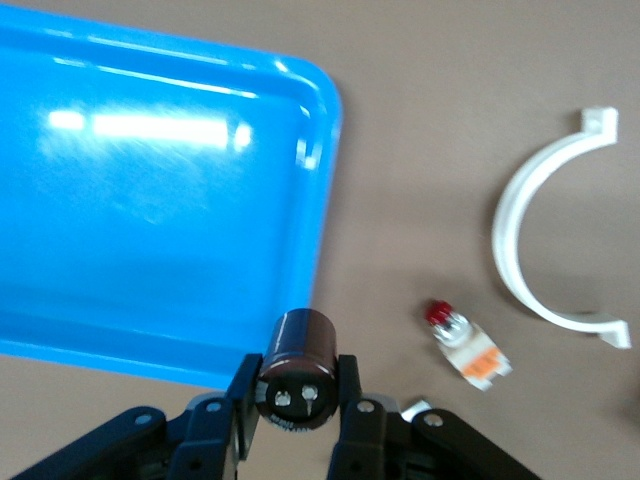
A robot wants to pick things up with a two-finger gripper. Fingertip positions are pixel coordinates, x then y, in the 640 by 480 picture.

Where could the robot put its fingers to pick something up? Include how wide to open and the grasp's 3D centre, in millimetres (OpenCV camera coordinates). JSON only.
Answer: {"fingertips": [[435, 360], [487, 318]], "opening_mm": 58, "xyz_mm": [121, 84, 339]}

